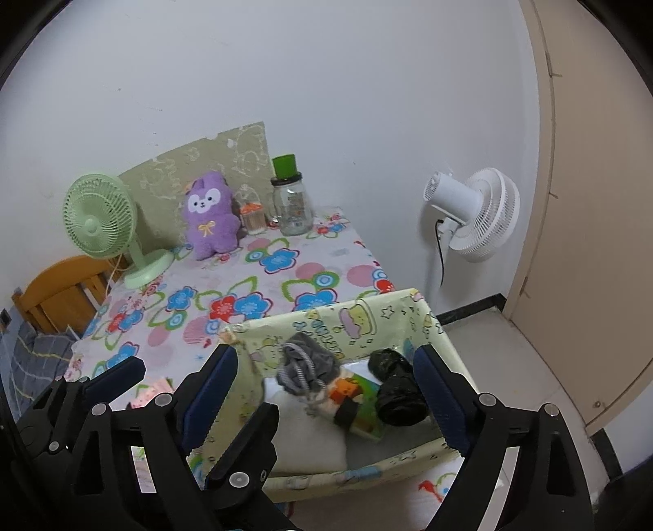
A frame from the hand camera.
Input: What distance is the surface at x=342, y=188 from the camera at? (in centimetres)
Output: It's roughly 69.0 centimetres from the lens.
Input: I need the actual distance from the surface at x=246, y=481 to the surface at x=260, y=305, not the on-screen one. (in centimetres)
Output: I'd say 35.7 centimetres.
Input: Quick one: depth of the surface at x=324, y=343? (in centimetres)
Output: Around 24.8 centimetres.
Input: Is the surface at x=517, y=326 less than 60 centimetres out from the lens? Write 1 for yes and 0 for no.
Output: 0
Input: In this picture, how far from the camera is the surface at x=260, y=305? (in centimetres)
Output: Estimated at 40.1 centimetres.
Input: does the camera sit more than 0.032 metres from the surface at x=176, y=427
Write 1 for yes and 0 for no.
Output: 1
